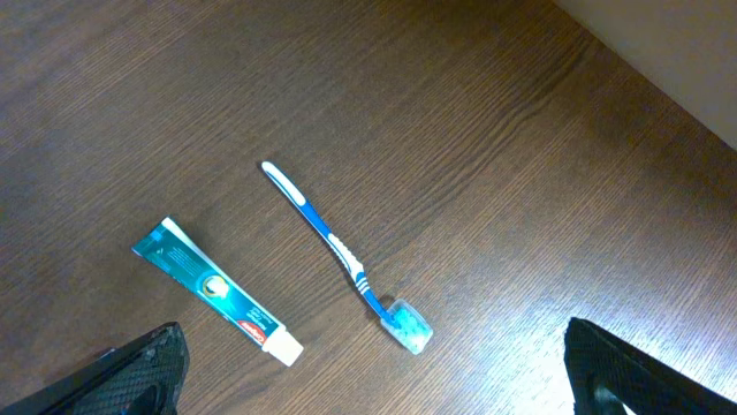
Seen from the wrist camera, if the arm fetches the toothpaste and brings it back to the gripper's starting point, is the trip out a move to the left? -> yes
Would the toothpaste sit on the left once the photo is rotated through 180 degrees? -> no
